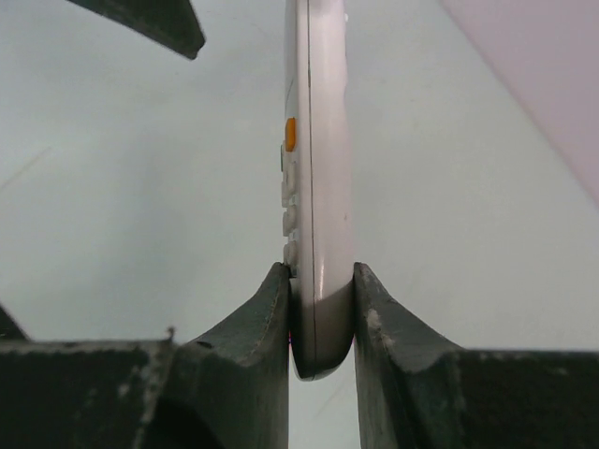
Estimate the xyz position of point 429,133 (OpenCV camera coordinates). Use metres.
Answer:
(0.162, -0.114, 0.492)

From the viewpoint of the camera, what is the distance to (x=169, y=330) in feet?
0.873

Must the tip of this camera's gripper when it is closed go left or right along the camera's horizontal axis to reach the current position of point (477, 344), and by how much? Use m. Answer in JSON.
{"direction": "right", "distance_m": 0.169}

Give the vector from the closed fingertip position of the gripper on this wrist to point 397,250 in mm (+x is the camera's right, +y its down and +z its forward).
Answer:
(87, 8, 240)

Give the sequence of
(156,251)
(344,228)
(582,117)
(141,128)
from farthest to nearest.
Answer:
1. (582,117)
2. (141,128)
3. (156,251)
4. (344,228)

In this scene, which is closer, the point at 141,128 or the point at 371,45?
the point at 141,128

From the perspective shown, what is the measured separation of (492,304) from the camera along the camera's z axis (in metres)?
0.425

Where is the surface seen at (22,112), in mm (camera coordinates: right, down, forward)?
(-184, -74, 279)

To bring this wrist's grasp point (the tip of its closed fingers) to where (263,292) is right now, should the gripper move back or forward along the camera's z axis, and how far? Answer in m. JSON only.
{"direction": "back", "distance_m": 0.036}

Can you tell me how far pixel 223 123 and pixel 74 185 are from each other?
0.128m

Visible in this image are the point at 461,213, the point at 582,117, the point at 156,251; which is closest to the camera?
the point at 156,251

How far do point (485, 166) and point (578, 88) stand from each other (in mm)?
230

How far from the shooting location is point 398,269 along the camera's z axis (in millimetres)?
379

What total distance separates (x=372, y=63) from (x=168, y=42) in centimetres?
37.0

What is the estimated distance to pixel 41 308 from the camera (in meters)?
0.240

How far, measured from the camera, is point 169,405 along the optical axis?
1.53 inches

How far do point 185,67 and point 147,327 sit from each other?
22.3 cm

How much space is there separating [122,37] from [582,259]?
63.2 centimetres

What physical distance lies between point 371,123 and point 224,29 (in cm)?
17.8

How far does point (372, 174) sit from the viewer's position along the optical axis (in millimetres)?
414

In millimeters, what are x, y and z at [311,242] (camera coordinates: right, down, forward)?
(4, 5, 119)

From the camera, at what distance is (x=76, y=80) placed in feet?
1.000

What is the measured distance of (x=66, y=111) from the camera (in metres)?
0.293

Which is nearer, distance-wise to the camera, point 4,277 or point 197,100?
point 4,277

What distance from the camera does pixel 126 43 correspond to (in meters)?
0.338

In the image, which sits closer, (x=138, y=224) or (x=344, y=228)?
(x=344, y=228)

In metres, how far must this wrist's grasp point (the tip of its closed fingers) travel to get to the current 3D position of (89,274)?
0.178
